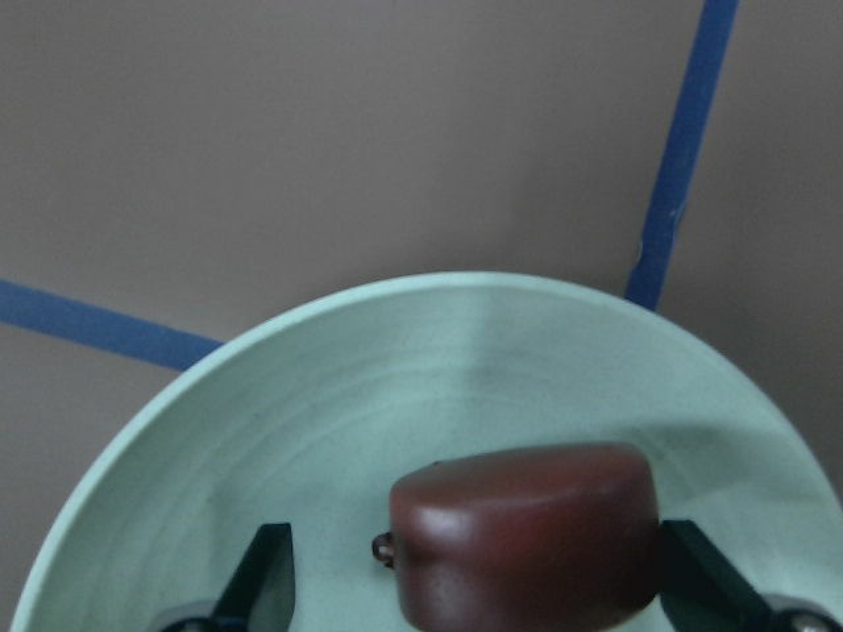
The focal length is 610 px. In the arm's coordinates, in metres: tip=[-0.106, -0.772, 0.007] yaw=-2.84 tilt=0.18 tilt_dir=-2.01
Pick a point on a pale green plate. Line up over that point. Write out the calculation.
Pale green plate: at (378, 381)
Going straight down, the gripper lands at: (472, 536)
Error right in the image ≈ -0.025 m
Error up in the image ≈ 0.042 m
Image right, in the arm's axes = (cos(yaw), sin(yaw)) = (cos(-2.84), sin(-2.84)) = (-0.955, -0.297)
Image up, in the arm's axes = (-sin(yaw), cos(yaw)) = (0.297, -0.955)
Move = error right × image right + error up × image up = -0.025 × (-0.955, -0.297) + 0.042 × (0.297, -0.955) = (0.036, -0.033) m
New position = tip + move = (-0.106, -0.772) + (0.036, -0.033) = (-0.070, -0.805) m
Length of the move = √(0.036² + (-0.033)²) = 0.049 m
Lined up before moving (within 0.02 m)? 0.049 ≥ 0.02, so no
